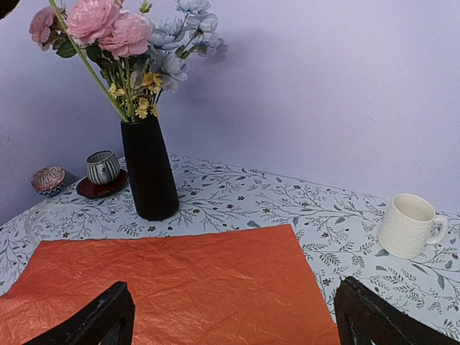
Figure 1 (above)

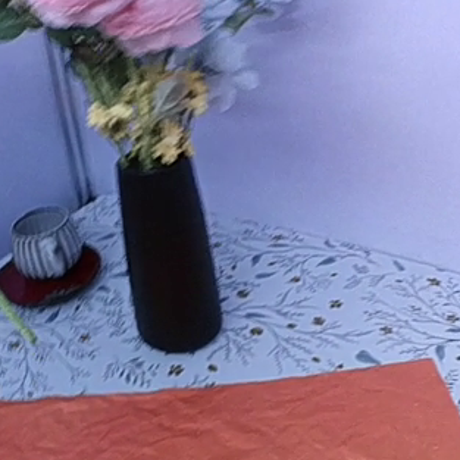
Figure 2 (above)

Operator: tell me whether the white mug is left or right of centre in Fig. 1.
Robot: right
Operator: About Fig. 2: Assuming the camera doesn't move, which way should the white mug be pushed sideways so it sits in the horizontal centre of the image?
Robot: right
